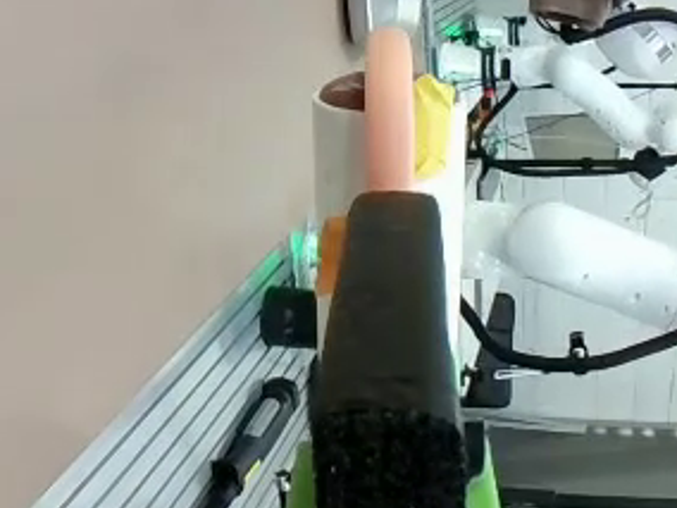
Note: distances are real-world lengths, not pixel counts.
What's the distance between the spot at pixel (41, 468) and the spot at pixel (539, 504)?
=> ~3902mm
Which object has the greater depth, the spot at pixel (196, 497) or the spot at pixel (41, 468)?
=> The spot at pixel (196, 497) is further.
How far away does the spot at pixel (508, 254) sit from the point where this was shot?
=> 1140mm, roughly.
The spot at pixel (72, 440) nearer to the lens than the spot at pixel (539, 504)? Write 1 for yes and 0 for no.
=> 1
